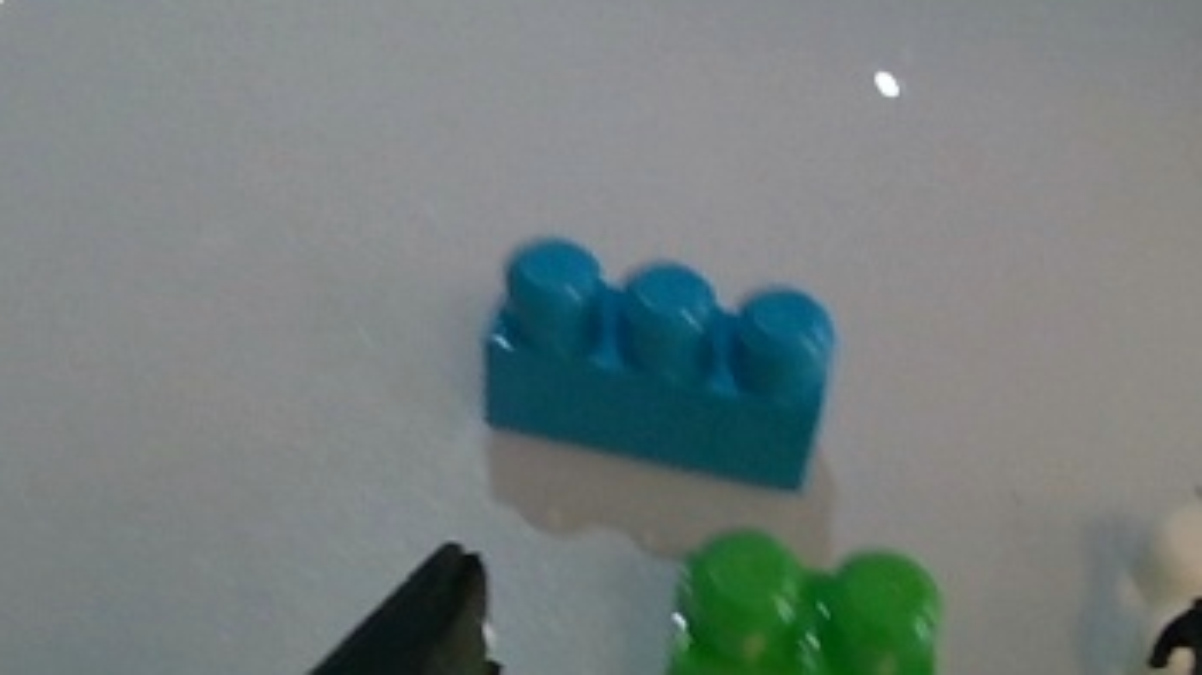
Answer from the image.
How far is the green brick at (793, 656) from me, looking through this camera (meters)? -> about 0.318 m
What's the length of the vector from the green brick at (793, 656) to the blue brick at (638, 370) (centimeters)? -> about 9.3 cm
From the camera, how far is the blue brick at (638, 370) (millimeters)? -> about 373 mm
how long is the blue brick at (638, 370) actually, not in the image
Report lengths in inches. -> about 3.7 in
